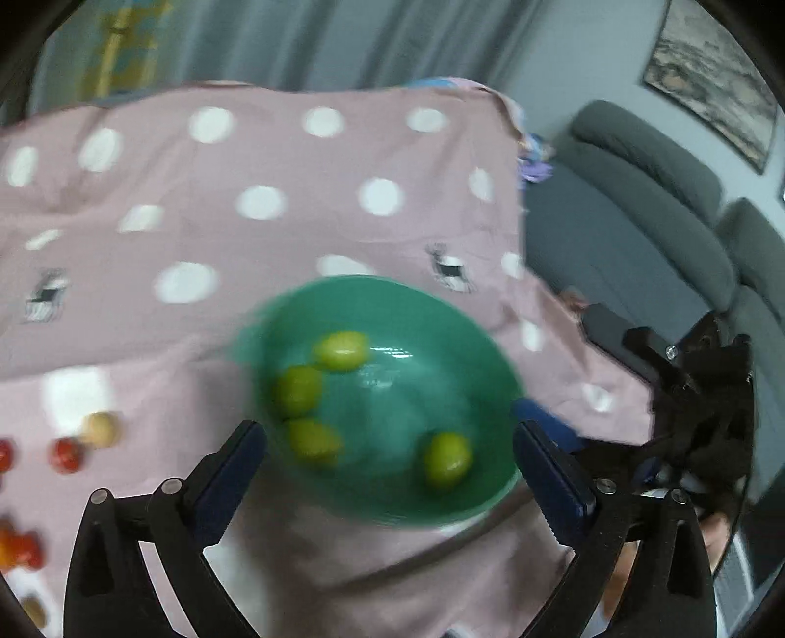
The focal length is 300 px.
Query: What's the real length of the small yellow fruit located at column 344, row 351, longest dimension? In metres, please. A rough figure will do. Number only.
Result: 0.05
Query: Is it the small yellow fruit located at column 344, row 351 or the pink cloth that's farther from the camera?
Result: pink cloth
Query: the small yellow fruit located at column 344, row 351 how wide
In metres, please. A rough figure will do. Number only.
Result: 0.04
